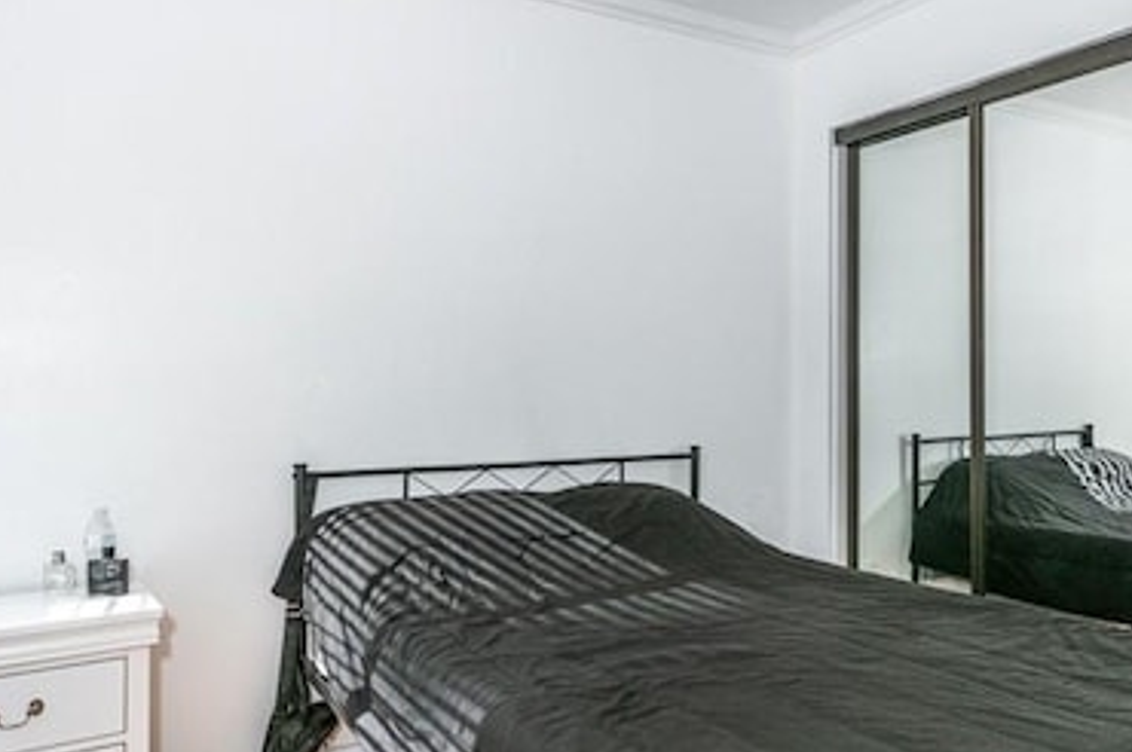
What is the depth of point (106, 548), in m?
2.592
